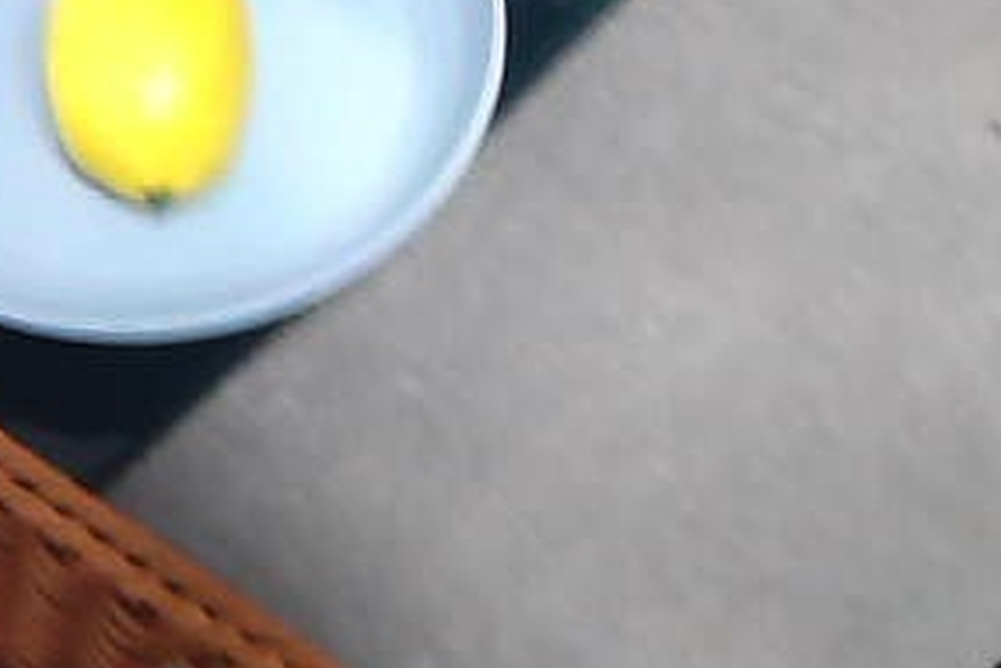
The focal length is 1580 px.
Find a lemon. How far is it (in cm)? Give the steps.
Position in the image: (148, 47)
Edges: (47, 61), (250, 61)
Apparent size = 250 - 47 = 203 px
Actual size ≈ 5.5 cm
Distance = focal length * actual size / apparent size = 1580 * 5.5 / 203 = 42.8 cm
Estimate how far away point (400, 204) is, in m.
0.46
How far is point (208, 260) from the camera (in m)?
0.46
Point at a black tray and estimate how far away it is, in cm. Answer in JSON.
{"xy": [92, 407], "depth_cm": 43.7}
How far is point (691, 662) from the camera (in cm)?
41.7
